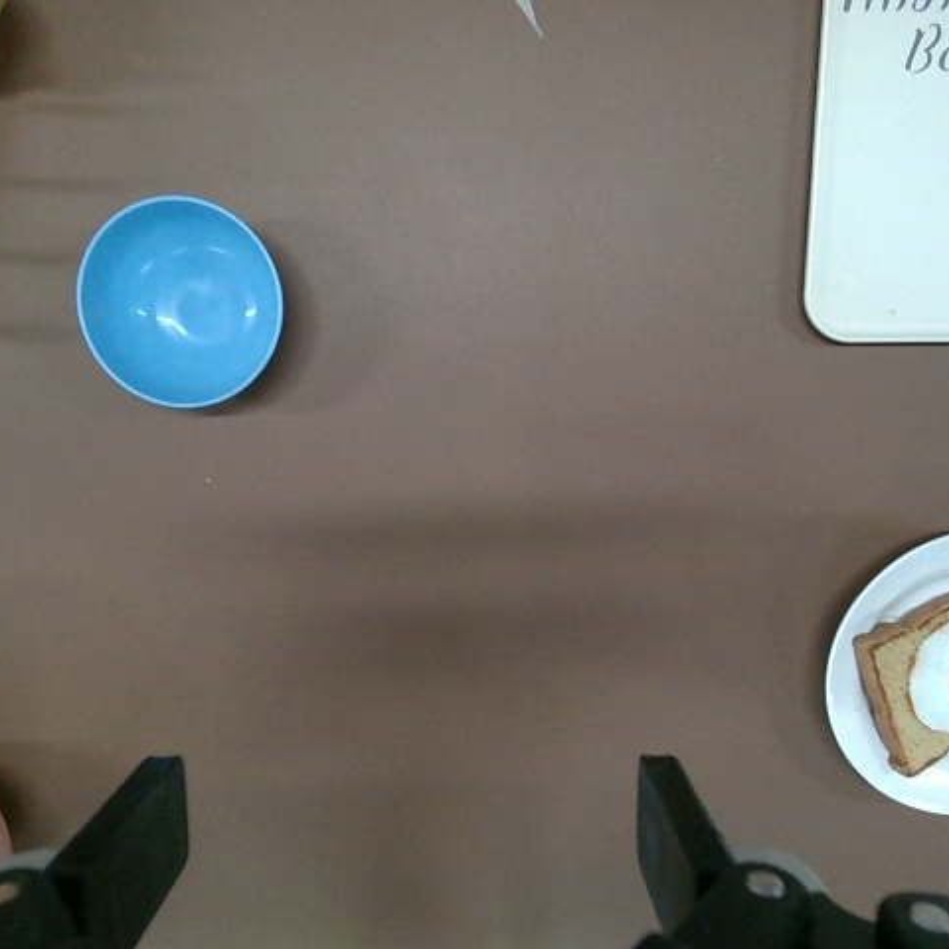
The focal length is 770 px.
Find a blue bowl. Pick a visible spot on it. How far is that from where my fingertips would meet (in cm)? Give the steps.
Where the fingertips would meet: at (414, 772), depth: about 16.4 cm
Blue bowl: at (180, 303), depth: about 53.8 cm
Ahead = object depth - fingertip depth = 53.8 - 16.4 = 37.4 cm
Right of the fingertips: about -18.8 cm
Down from the fingertips: about -18.9 cm
Straight-line distance = sqrt(ahead^2 + right^2 + down^2) = sqrt(37.4^2 + (-18.8)^2 + (-18.9)^2) = 45.9 cm
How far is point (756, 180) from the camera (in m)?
0.530
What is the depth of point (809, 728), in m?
0.596
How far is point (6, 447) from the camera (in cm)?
56.8
